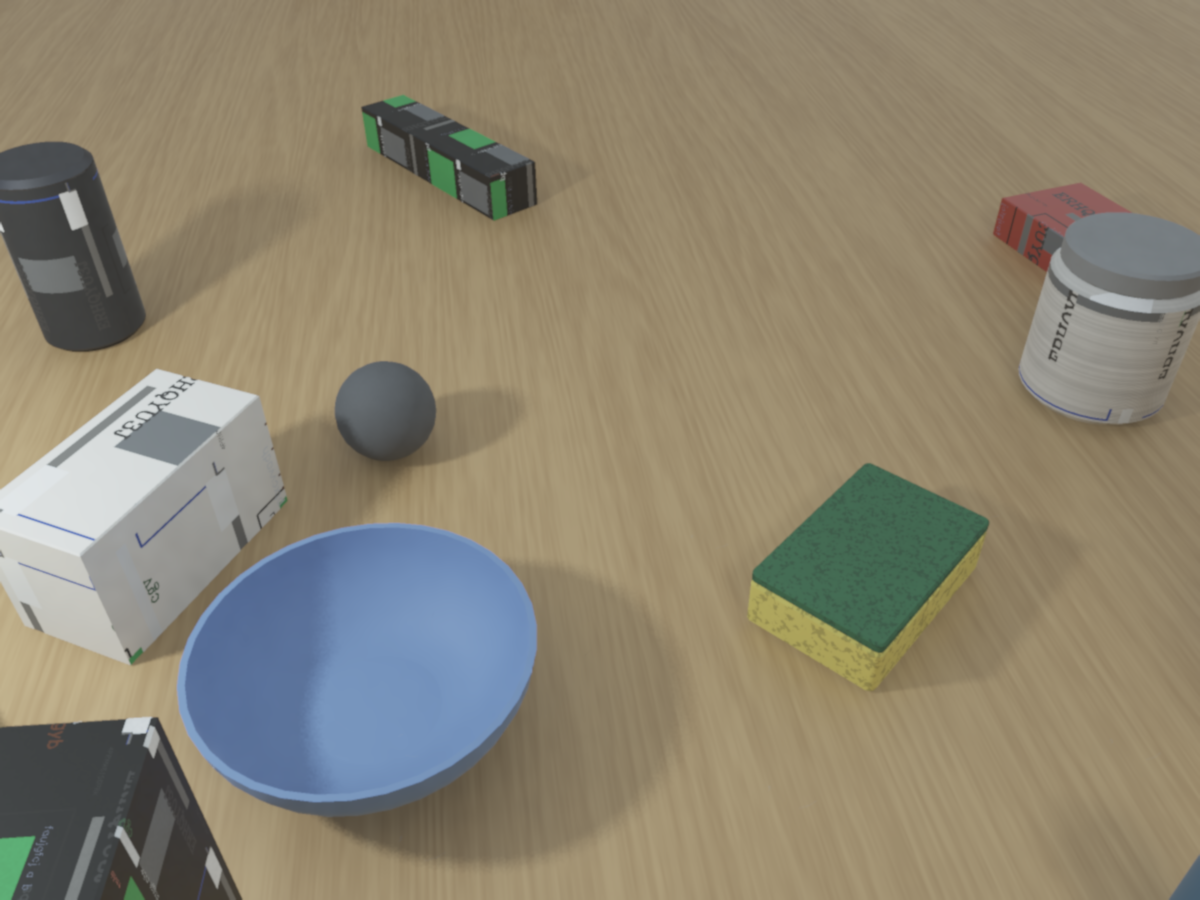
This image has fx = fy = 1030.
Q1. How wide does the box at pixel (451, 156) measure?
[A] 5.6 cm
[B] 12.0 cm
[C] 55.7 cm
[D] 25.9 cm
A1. [A] 5.6 cm

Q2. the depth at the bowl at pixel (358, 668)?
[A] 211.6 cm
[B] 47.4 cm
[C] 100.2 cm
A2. [B] 47.4 cm

